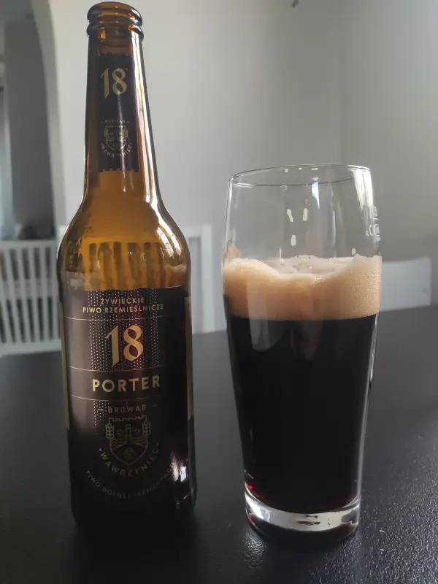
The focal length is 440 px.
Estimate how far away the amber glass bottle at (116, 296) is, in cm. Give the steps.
Opposite edges: (112, 3), (132, 523)
Real size ≈ 27.3 cm
Size in pixels = √((132 − 112)² + (523 − 3)²) = 520 px
Distance = focal length × real size ÷ size in pixels = 440 × 27.3 ÷ 520 = 23.1 cm
